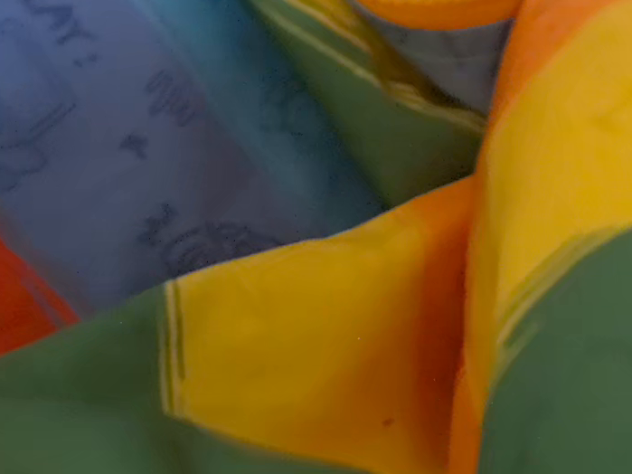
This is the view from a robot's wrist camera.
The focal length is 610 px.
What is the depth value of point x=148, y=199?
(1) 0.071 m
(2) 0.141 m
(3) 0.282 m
(2)
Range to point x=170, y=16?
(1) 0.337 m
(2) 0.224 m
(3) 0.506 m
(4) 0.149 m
(4)
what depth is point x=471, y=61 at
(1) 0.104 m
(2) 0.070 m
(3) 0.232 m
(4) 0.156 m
(4)
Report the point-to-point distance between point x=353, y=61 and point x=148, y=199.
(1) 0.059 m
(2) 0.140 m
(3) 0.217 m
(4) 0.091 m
(1)
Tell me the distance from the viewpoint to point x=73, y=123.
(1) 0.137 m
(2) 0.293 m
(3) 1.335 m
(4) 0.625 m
(1)
